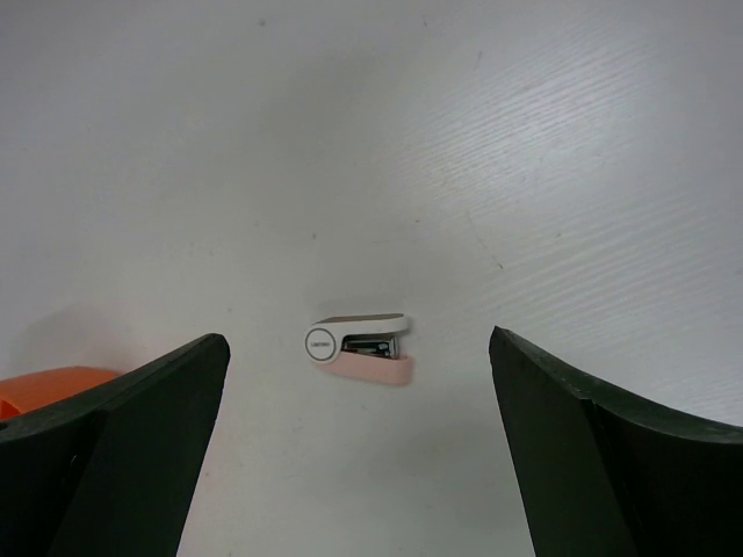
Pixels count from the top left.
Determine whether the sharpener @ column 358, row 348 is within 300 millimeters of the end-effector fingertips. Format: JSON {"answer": true}
